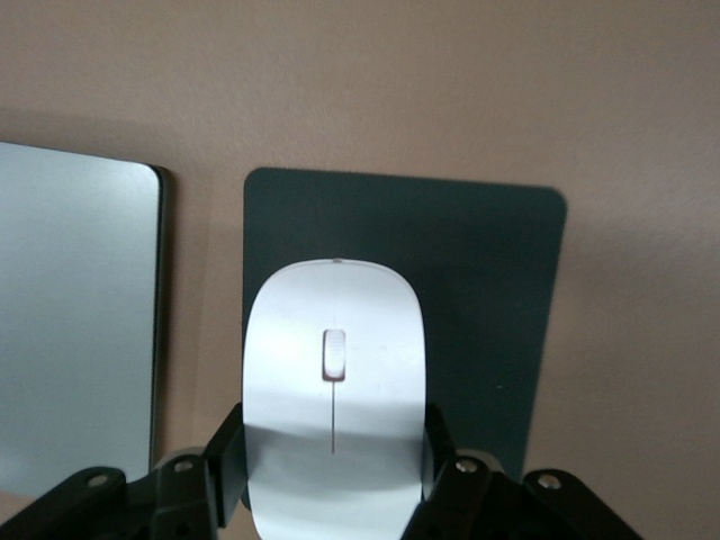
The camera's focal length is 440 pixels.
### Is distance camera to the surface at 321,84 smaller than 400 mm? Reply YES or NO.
YES

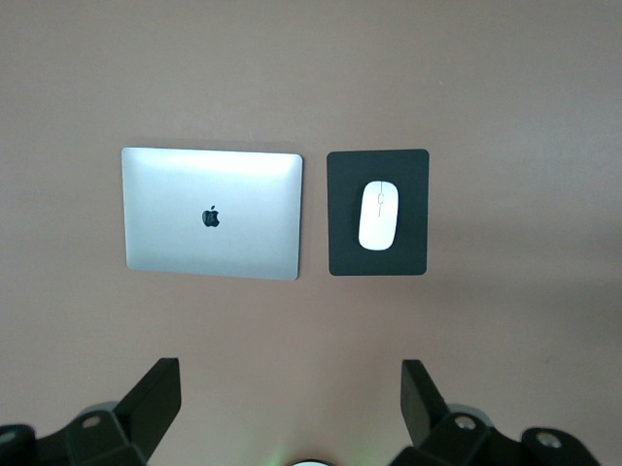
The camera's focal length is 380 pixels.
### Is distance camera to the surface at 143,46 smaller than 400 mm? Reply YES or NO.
NO

